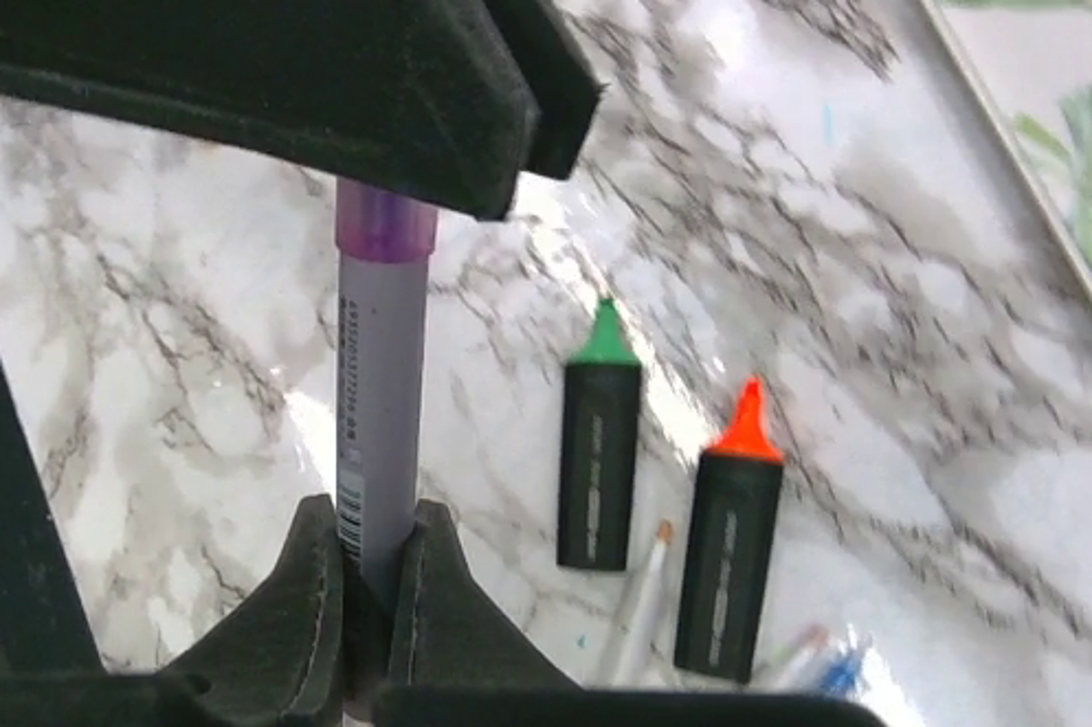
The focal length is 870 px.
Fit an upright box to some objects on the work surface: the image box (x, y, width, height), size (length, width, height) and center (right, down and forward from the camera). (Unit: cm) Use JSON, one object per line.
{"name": "black and green highlighter", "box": [558, 299, 86, 272], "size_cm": [9.2, 2.6, 1.7], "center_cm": [1.9, 2.6, 30.9]}

